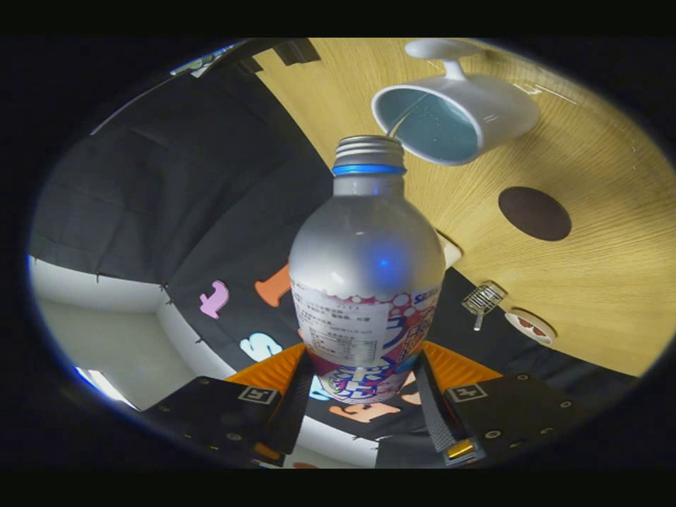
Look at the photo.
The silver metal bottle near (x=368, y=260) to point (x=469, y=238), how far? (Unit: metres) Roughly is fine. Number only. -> 0.33
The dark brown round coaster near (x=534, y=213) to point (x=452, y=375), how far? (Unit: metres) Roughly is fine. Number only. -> 0.18
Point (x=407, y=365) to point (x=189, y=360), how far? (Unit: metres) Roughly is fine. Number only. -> 1.43
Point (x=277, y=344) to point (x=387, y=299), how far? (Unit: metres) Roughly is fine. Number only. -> 0.89
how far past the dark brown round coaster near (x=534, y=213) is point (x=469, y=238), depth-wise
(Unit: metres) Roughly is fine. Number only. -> 0.18
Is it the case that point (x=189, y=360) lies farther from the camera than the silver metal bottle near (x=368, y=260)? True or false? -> true
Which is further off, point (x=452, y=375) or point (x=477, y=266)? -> point (x=477, y=266)
